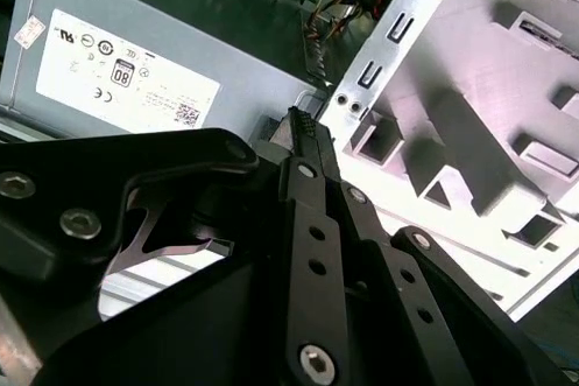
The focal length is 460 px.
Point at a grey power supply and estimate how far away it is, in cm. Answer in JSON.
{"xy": [138, 37], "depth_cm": 20.0}
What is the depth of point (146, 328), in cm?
6.5
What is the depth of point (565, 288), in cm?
156.1
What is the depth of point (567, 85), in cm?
35.8
